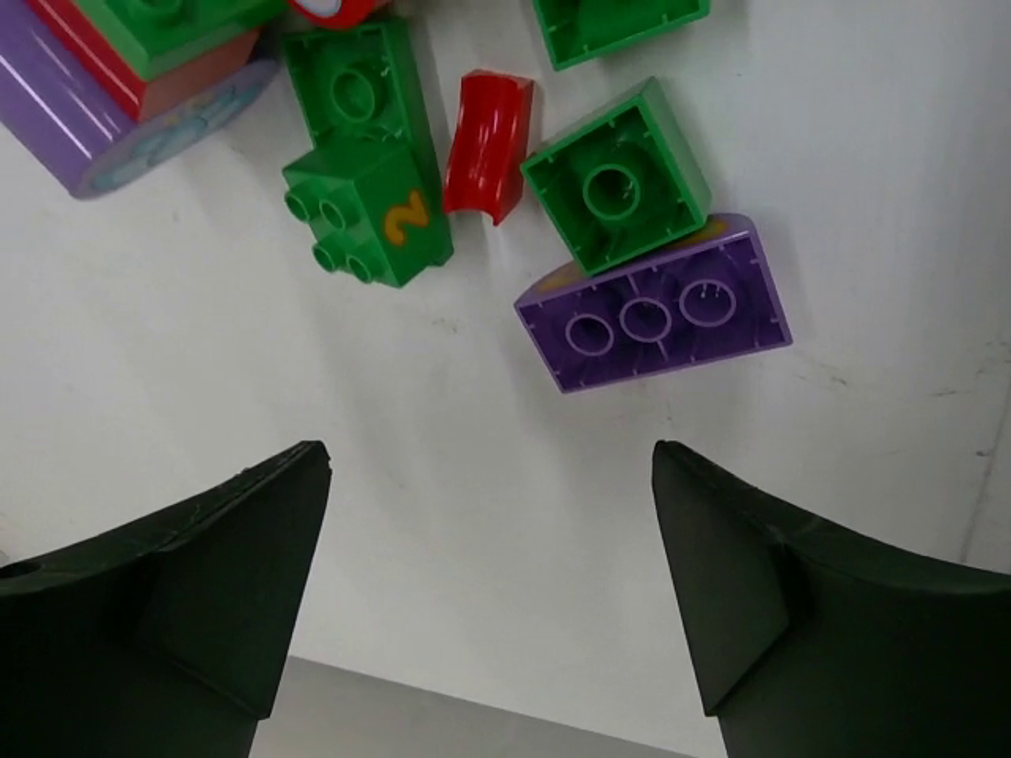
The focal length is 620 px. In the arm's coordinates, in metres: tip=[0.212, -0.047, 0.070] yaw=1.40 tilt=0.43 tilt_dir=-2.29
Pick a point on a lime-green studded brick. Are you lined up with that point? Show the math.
Lime-green studded brick: pixel (155, 35)
Spot straight below the gripper: (560, 329)
Offset right in the picture: about -0.063 m
Offset up in the picture: about 0.087 m
Picture right, in the arm's axes = (cos(yaw), sin(yaw)) = (cos(1.40), sin(1.40)) = (0.170, 0.985)
Picture up, in the arm's axes = (-sin(yaw), cos(yaw)) = (-0.985, 0.170)
Move = offset right * picture right + offset up * picture up = -0.063 * (0.170, 0.985) + 0.087 * (-0.985, 0.170) = (-0.096, -0.047) m
New position = tip + move = (0.212, -0.047) + (-0.096, -0.047) = (0.116, -0.094) m
Length of the move = sqrt((-0.096)^2 + (-0.047)^2) = 0.107 m
Lined up (within 0.02 m)? 0.107 >= 0.02, so no
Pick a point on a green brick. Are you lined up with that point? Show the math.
Green brick: pixel (620, 185)
Spot straight below the gripper: (560, 329)
Offset right in the picture: about 0.016 m
Offset up in the picture: about 0.053 m
Picture right, in the arm's axes = (cos(yaw), sin(yaw)) = (cos(1.40), sin(1.40)) = (0.170, 0.985)
Picture up, in the arm's axes = (-sin(yaw), cos(yaw)) = (-0.985, 0.170)
Move = offset right * picture right + offset up * picture up = 0.016 * (0.170, 0.985) + 0.053 * (-0.985, 0.170) = (-0.049, 0.025) m
New position = tip + move = (0.212, -0.047) + (-0.049, 0.025) = (0.163, -0.022) m
Length of the move = sqrt((-0.049)^2 + 0.025^2) = 0.055 m
Lined up (within 0.02 m)? 0.055 >= 0.02, so no
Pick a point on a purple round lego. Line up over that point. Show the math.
Purple round lego: pixel (54, 106)
Spot straight below the gripper: (560, 329)
Offset right in the picture: about -0.096 m
Offset up in the picture: about 0.072 m
Picture right, in the arm's axes = (cos(yaw), sin(yaw)) = (cos(1.40), sin(1.40)) = (0.170, 0.985)
Picture up, in the arm's axes = (-sin(yaw), cos(yaw)) = (-0.985, 0.170)
Move = offset right * picture right + offset up * picture up = -0.096 * (0.170, 0.985) + 0.072 * (-0.985, 0.170) = (-0.087, -0.082) m
New position = tip + move = (0.212, -0.047) + (-0.087, -0.082) = (0.125, -0.129) m
Length of the move = sqrt((-0.087)^2 + (-0.082)^2) = 0.120 m
Already lined up (within 0.02 m)? 0.120 >= 0.02, so no
